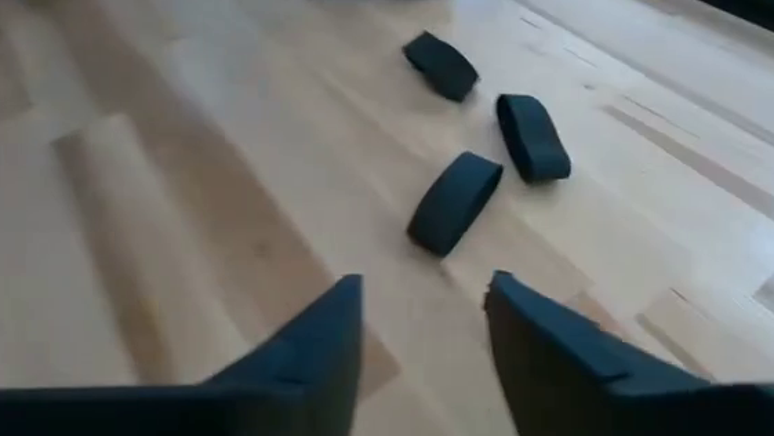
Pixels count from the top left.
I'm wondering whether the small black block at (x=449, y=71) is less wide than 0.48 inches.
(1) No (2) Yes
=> 1
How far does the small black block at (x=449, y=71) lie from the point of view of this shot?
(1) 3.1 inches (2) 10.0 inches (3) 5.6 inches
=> 2
